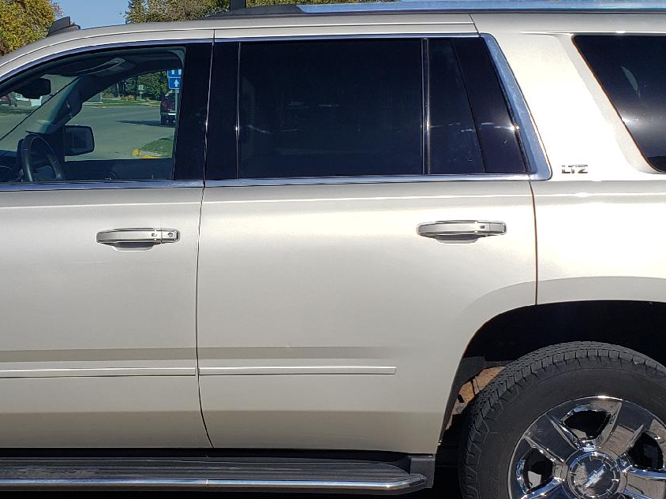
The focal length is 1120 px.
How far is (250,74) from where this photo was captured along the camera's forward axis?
4.04 metres

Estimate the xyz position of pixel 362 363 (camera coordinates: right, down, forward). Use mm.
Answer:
(97, 390, 3844)

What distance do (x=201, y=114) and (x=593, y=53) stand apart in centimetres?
139

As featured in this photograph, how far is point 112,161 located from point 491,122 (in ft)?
4.52

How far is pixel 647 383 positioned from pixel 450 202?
0.89 m

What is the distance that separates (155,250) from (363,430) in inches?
37.7

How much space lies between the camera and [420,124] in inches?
158

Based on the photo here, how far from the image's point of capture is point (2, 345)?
379 centimetres

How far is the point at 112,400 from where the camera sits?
12.6 ft

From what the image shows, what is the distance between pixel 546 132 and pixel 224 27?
121cm

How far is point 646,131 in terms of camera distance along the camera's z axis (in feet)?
13.1

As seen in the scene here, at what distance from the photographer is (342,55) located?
4.06 m

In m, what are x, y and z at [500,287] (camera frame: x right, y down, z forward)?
(0.56, 0.13, 3.82)

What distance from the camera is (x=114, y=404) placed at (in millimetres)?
3847

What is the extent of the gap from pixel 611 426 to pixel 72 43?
235 centimetres

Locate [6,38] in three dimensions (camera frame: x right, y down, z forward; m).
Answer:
(-20.41, -13.26, 68.61)

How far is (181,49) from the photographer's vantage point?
4084mm

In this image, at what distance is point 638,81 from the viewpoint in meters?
4.05
